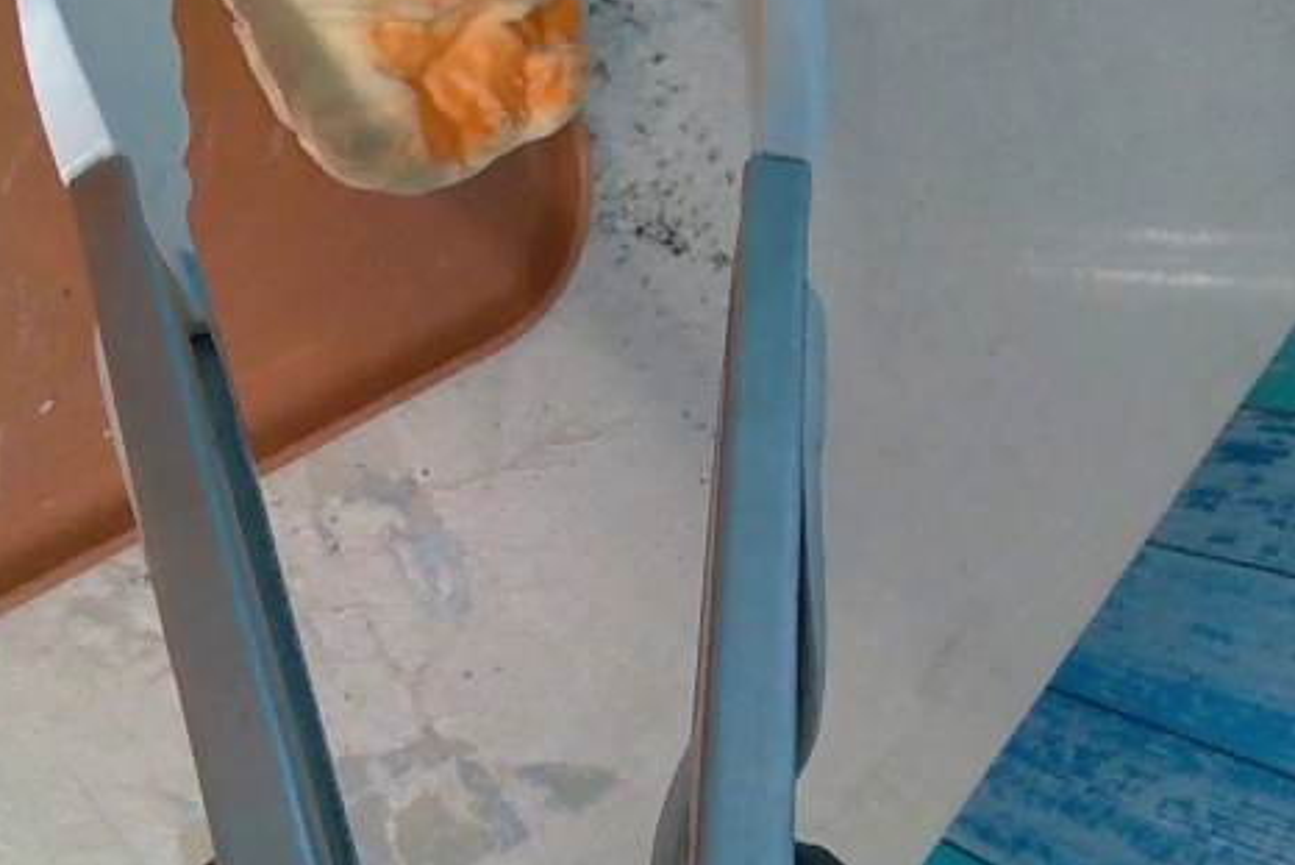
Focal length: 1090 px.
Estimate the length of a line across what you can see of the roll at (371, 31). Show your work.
Real span ≈ 6.0 cm
Edges: (234, 31), (582, 31)
Span in pixels = 582 − 234 = 348 px
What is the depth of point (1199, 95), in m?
0.353
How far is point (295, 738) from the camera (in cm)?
8.2
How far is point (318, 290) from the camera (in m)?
0.220
